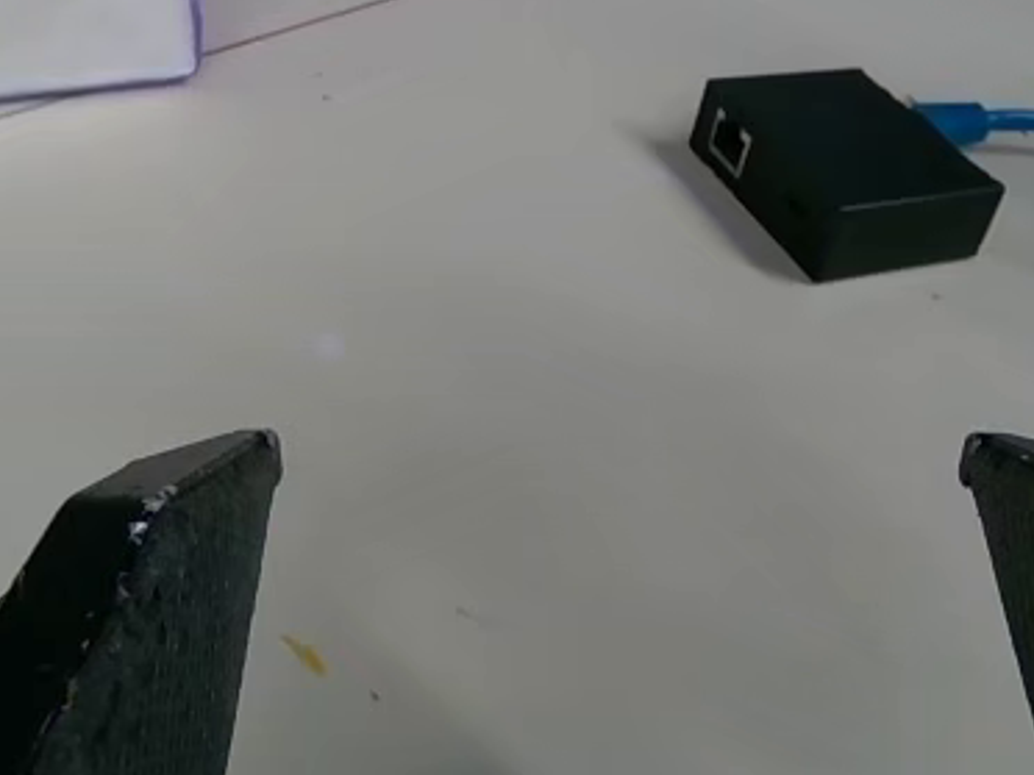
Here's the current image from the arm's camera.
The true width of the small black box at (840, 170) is 0.063 m.
